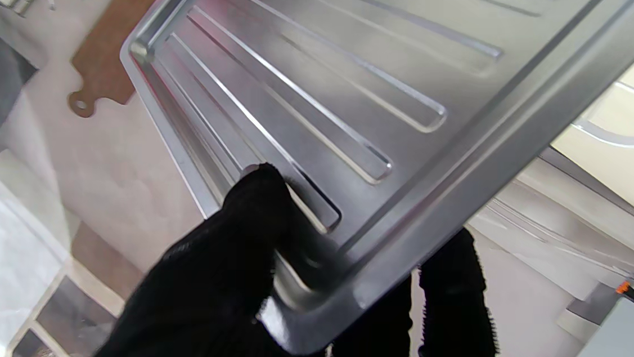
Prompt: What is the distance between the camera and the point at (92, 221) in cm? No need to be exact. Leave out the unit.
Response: 57

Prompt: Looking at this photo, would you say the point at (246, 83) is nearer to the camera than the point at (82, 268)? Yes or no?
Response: Yes.

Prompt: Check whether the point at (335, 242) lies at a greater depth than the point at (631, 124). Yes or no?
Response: No.

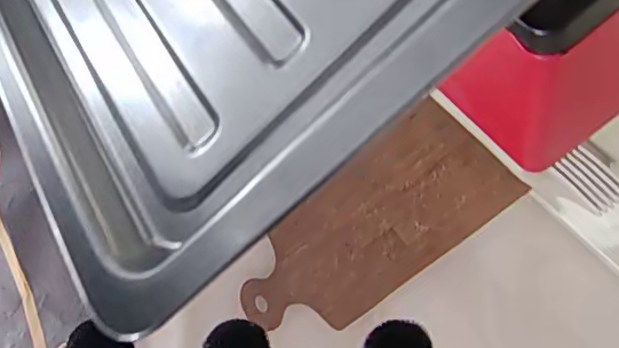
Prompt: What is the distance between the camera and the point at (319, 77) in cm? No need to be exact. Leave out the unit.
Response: 14

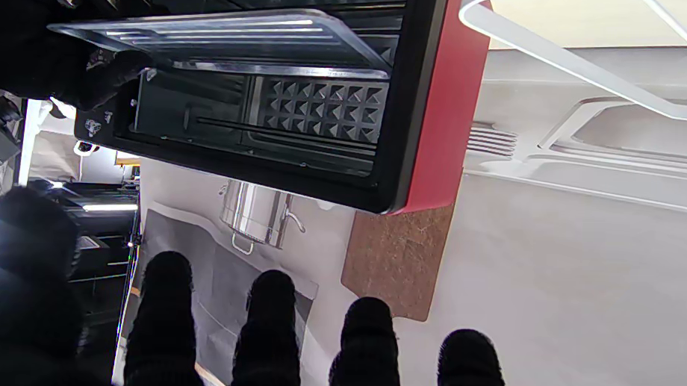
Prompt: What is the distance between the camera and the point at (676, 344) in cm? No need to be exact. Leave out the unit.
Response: 48

